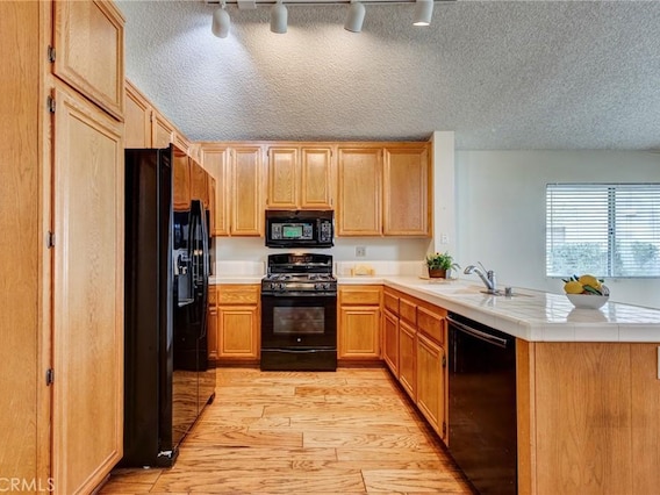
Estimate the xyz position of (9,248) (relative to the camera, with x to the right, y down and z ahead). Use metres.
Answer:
(-1.17, 0.00, 1.23)

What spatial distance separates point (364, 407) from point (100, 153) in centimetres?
239

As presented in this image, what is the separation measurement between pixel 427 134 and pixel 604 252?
9.28 ft

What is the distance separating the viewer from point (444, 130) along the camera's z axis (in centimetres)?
379

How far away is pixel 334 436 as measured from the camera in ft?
7.37

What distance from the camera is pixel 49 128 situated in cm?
127

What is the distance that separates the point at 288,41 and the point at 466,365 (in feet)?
8.21

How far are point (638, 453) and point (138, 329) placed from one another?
2219 mm

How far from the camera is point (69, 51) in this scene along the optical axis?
1348 mm

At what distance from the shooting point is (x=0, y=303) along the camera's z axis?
4.03 ft

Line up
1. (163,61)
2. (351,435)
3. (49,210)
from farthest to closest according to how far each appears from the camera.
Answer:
1. (163,61)
2. (351,435)
3. (49,210)

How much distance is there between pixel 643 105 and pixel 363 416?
13.2 ft

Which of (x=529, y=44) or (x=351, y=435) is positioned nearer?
(x=351, y=435)

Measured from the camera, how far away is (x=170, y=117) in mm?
3391

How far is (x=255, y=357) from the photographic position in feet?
11.7

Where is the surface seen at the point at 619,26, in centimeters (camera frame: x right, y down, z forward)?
(210, -161, 264)

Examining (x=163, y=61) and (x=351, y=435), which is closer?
(x=351, y=435)

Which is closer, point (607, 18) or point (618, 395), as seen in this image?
point (618, 395)

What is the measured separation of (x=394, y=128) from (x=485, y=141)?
1194 millimetres

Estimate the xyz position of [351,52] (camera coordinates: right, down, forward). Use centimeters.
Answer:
(16, -151, 274)

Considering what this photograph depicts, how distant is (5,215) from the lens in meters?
1.23

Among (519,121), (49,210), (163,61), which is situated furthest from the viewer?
(519,121)

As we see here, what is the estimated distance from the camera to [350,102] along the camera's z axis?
3.29 metres
